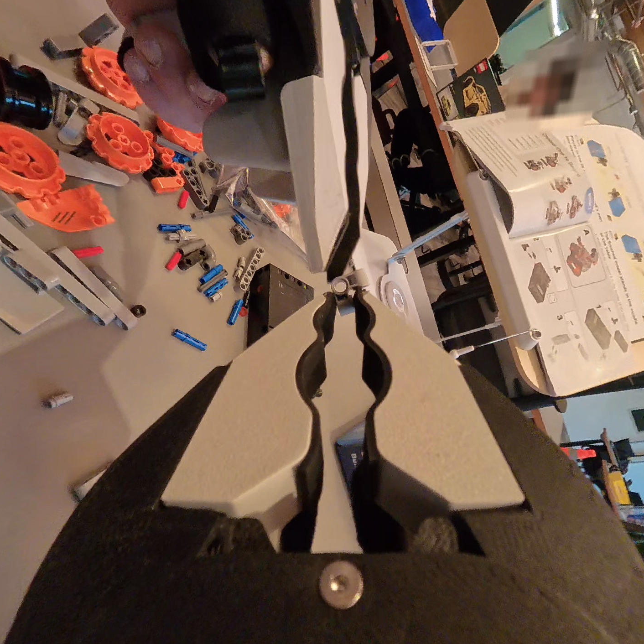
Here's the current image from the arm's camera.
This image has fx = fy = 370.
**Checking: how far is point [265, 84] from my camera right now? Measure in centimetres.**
13.4 cm.

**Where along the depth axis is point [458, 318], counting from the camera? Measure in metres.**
1.428 m.

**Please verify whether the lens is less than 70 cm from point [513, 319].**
Yep.

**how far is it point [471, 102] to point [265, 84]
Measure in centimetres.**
204.7 cm.

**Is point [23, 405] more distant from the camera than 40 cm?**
Nope.

